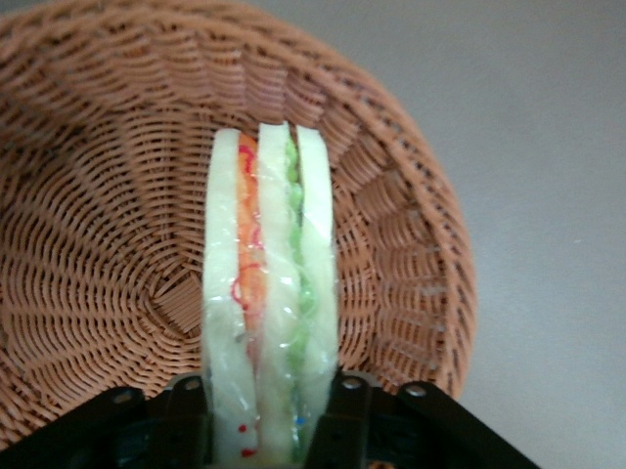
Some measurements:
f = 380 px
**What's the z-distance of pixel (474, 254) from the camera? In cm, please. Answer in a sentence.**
The range from the camera to pixel (474, 254) is 24 centimeters.

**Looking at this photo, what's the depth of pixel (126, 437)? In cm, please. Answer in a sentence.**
Pixel (126, 437) sits 9 centimeters from the camera.

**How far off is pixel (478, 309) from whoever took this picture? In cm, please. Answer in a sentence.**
Measured from the camera, pixel (478, 309) is 24 centimeters away.

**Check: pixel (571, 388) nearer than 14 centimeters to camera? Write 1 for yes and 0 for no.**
0

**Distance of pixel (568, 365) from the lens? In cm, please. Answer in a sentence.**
Pixel (568, 365) has a depth from the camera of 25 centimeters.

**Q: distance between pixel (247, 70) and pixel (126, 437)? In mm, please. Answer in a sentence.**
The vector from pixel (247, 70) to pixel (126, 437) has a length of 152 millimeters.

